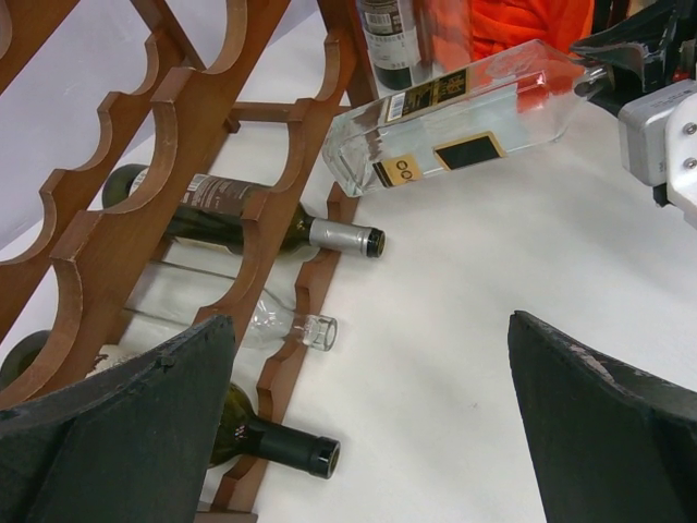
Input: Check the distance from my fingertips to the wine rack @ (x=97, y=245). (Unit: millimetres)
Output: ~147 millimetres
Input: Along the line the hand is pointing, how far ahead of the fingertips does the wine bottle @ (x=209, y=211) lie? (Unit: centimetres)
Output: ~24.0 centimetres
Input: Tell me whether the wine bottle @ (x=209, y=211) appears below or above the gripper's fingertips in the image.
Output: above
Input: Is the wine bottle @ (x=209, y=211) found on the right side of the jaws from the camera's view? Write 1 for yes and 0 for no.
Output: 0
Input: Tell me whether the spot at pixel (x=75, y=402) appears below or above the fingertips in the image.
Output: below
